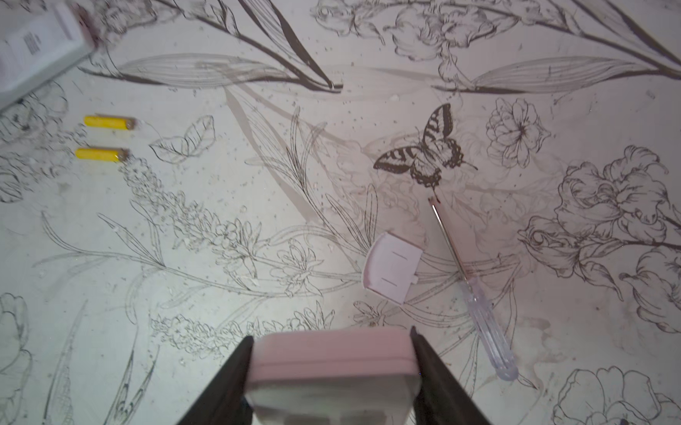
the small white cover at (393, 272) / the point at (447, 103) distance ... 15.7 cm
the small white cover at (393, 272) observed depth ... 22.8 cm
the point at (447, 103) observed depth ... 24.8 cm
